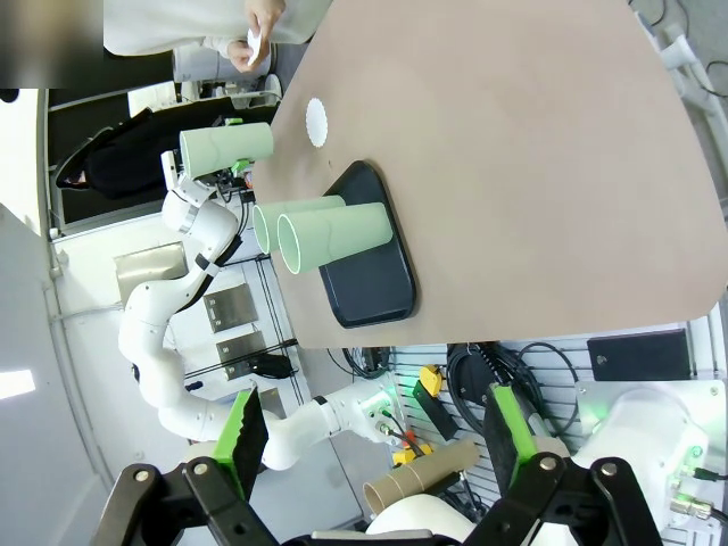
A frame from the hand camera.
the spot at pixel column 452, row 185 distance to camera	483 mm
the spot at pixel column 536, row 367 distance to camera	627 mm
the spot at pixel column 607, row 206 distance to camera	310 mm
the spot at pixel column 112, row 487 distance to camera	3331 mm
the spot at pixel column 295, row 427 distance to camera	984 mm
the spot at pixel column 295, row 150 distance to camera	891 mm
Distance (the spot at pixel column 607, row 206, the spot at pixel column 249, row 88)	3706 mm
